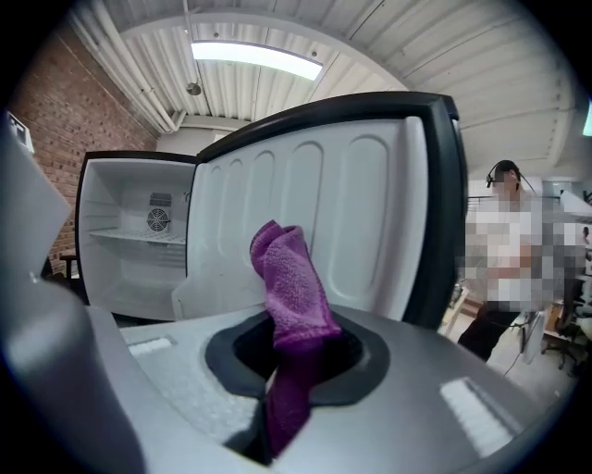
the spot at pixel 227,318 distance from lens - 7.1 cm
the cloth at pixel 291,279 camera depth - 9.0 cm
range the spot at pixel 191,133 to the cloth at pixel 291,279 - 313.4 cm
proximity winner the spot at pixel 294,163 vs the spot at pixel 190,290 - The spot at pixel 294,163
farther from lens, the spot at pixel 191,133 or the spot at pixel 413,272 - The spot at pixel 191,133
distance from camera to the spot at pixel 395,313 - 7.8 cm
the spot at pixel 386,229 distance from viewpoint - 9.0 cm
